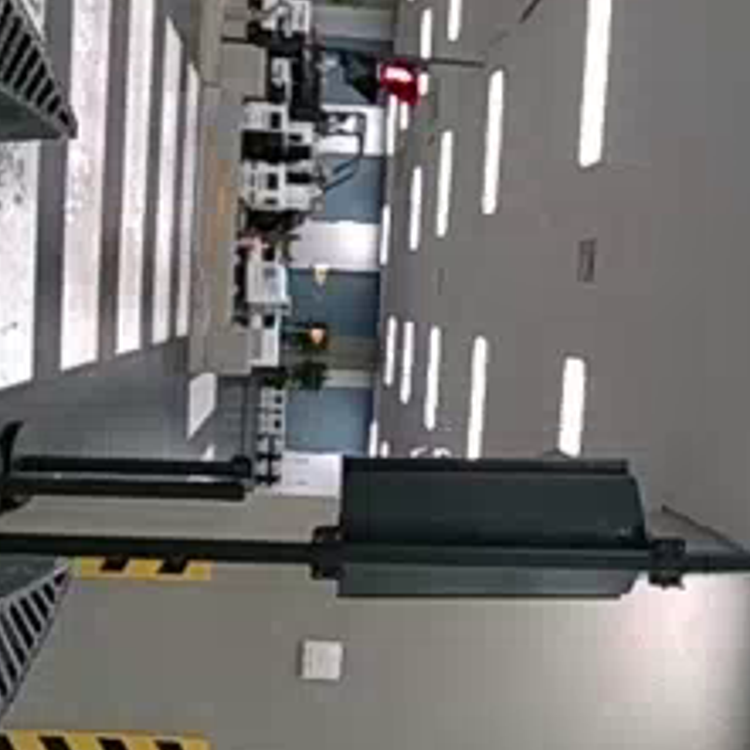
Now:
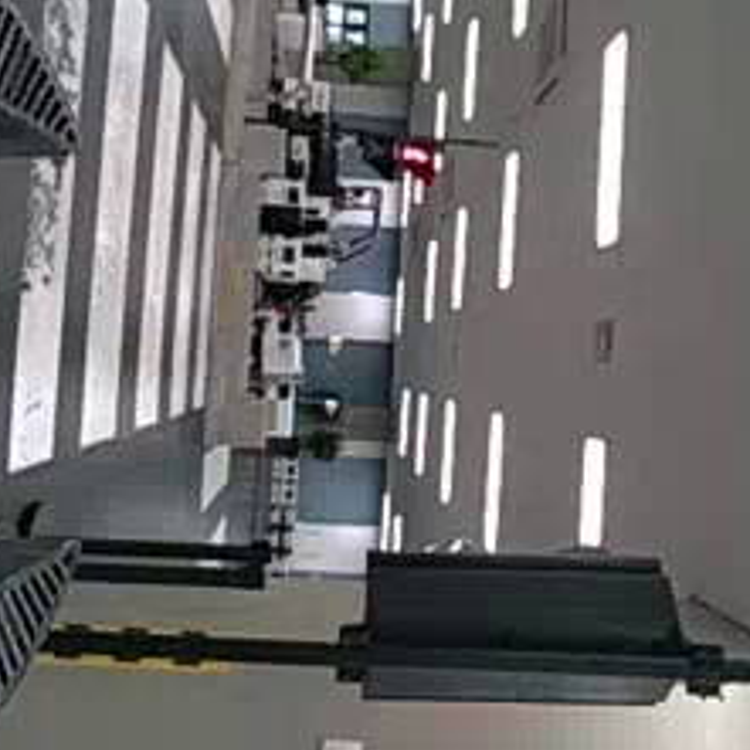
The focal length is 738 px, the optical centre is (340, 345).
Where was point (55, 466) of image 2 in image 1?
[36, 386]
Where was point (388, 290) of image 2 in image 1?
[374, 219]
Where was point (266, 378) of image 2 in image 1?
[251, 307]
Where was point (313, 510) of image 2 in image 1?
[302, 439]
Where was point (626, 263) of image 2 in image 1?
[610, 180]
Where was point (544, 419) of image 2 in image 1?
[526, 340]
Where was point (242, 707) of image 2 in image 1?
[226, 612]
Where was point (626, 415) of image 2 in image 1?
[606, 334]
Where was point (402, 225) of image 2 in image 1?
[387, 152]
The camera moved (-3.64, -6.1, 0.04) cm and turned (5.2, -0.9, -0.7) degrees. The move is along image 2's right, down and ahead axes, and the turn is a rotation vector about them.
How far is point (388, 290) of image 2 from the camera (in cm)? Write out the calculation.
In image 1: (374, 219)
Lens distortion: small
With the camera's turn undone = (374, 219) rotated by (-5.2, 0.9, 0.7) degrees = (386, 287)
Shift in y = 287 - 290 = -3 px, too small to triangulate
Depth ≈ 1044.2 cm
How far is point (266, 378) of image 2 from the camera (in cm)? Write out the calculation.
In image 1: (251, 307)
Lens distortion: small
With the camera's turn undone = (251, 307) rotated by (-5.2, 0.9, 0.7) degrees = (263, 373)
Shift in y = 373 - 378 = -5 px, too small to triangulate
Depth ≈ 820.5 cm
